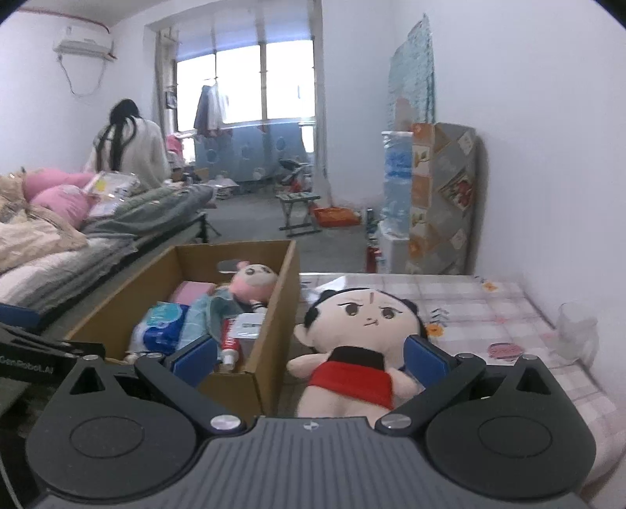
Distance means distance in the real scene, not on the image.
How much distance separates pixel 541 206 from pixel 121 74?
3721 mm

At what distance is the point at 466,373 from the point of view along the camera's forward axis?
0.257 feet

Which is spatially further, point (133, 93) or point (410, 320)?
point (133, 93)

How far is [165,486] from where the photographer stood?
3.5cm

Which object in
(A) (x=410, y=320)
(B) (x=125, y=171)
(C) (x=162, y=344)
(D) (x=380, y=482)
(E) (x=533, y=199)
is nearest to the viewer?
(D) (x=380, y=482)

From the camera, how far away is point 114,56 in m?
2.046

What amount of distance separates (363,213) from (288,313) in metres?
2.167

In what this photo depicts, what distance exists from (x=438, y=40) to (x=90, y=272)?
156.8 centimetres

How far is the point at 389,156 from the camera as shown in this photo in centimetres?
102.9

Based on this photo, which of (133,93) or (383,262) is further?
(133,93)

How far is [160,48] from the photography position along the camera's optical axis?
95.05 inches

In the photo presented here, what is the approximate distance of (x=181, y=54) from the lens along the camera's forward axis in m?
3.020

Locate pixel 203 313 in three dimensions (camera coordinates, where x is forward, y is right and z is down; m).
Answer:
(0.455, -0.182, 0.075)

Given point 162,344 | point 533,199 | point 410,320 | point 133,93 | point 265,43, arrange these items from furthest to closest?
point 265,43, point 133,93, point 533,199, point 162,344, point 410,320

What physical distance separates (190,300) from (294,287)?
21.2 centimetres

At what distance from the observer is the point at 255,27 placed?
2.685 metres

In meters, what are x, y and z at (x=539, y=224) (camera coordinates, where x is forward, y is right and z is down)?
(0.483, 0.484, -0.094)

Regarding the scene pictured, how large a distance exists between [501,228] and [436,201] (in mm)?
206

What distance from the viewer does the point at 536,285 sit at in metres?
0.497

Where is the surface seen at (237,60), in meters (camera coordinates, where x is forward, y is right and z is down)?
(3.152, -1.043, -2.842)

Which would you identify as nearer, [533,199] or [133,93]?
[533,199]

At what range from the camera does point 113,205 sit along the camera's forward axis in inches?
32.70

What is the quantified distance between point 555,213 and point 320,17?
2757 millimetres
